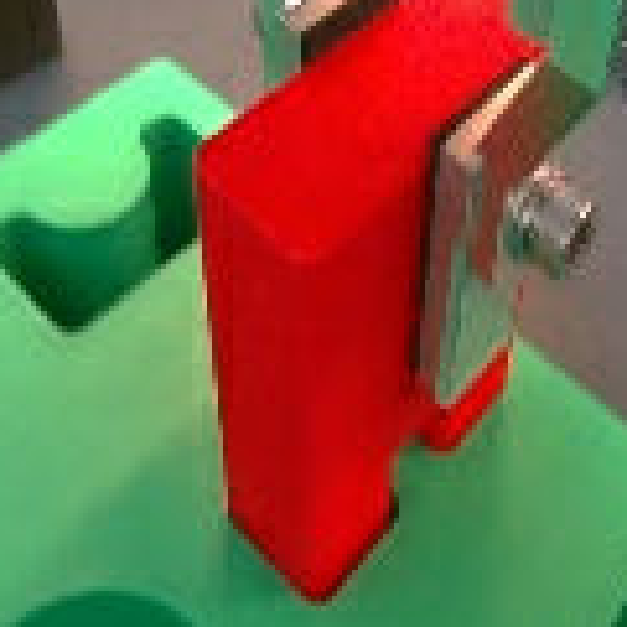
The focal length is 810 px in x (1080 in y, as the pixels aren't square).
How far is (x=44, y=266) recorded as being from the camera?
0.217 metres

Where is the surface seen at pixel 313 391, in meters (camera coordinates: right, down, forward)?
(0.000, 0.009, 0.122)

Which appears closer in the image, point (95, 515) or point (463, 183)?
point (463, 183)

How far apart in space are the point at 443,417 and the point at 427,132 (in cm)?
5.7

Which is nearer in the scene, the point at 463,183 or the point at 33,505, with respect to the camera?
the point at 463,183

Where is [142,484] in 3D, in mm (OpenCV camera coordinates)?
(-35, 26, 164)

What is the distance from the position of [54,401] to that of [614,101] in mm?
254

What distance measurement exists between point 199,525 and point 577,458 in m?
0.081

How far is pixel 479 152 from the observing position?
4.48 inches

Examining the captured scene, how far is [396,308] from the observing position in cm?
12.9

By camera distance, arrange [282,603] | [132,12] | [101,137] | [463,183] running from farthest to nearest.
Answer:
[132,12], [101,137], [282,603], [463,183]

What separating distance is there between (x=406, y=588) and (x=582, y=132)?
0.216 m

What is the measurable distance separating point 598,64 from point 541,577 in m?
0.080

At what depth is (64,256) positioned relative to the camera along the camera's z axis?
0.213m

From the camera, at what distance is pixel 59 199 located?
0.700 ft

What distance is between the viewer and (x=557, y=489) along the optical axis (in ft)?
0.546

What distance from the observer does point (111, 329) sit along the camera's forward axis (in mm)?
188

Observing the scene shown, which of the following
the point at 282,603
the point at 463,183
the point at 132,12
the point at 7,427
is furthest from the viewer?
the point at 132,12

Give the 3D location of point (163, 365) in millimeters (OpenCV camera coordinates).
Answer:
(-33, 9, 183)

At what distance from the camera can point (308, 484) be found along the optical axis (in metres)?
0.133

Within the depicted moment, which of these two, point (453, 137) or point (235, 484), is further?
point (235, 484)

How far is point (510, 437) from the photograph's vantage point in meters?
0.174

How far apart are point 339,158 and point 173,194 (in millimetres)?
137
